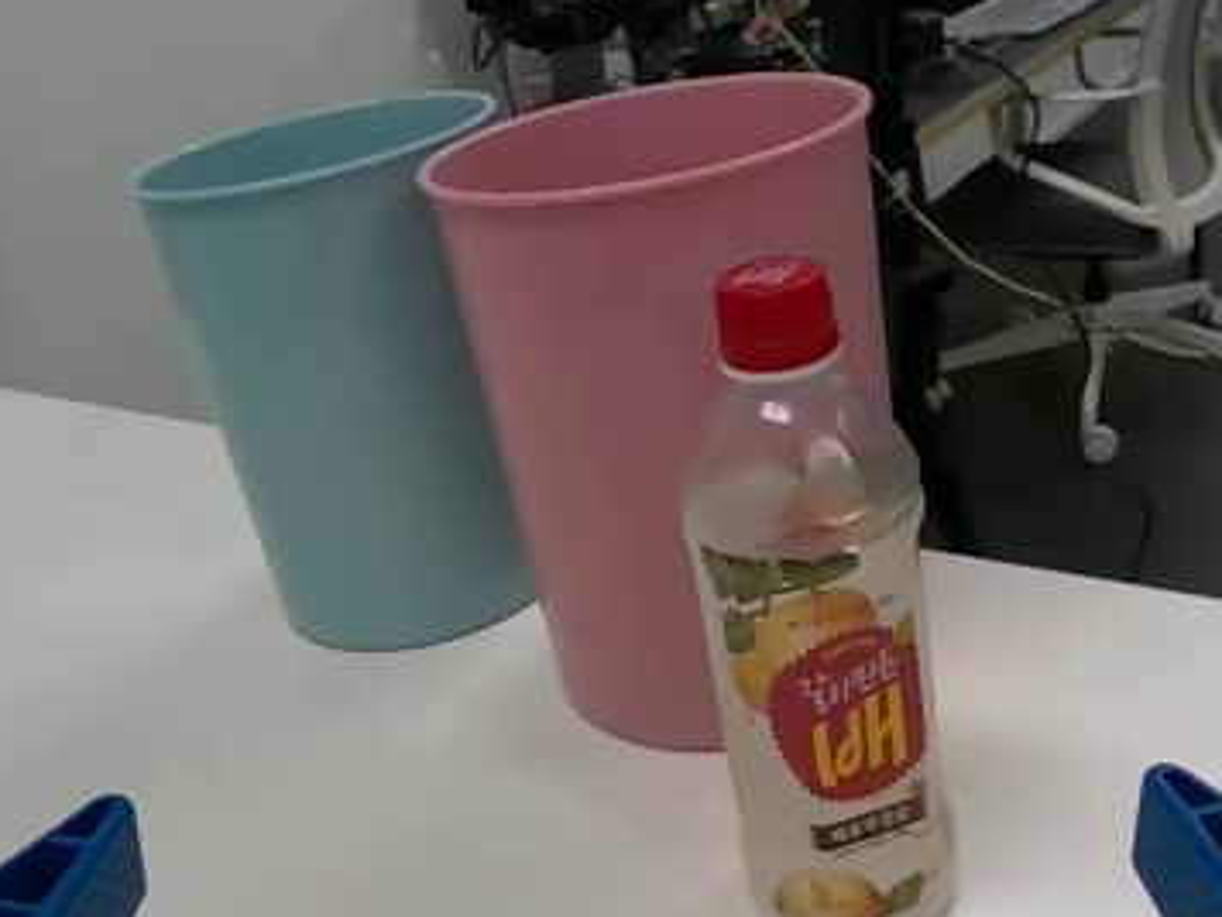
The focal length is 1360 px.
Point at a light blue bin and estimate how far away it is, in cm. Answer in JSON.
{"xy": [327, 327], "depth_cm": 54.8}
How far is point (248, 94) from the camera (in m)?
1.875
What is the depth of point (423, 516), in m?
0.591
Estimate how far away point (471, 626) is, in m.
0.619
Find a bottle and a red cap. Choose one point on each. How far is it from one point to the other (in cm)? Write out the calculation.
Bottle: pixel (801, 534), depth ≈ 35.2 cm
Red cap: pixel (763, 317), depth ≈ 34.5 cm
Difference in the image plane ≈ 5.7 cm
Depth difference = 35.2 - 34.5 = 0.7 cm
Total distance = sqrt(difference in the image plane^2 + depth difference^2) = sqrt(5.7^2 + 0.7^2) = 5.7 cm
